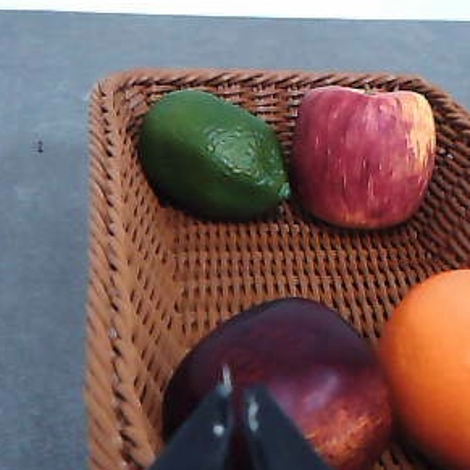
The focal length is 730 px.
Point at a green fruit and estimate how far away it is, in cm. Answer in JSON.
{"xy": [209, 154], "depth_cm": 34.9}
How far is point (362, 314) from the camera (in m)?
0.324
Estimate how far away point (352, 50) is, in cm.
66.6
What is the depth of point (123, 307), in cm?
22.7
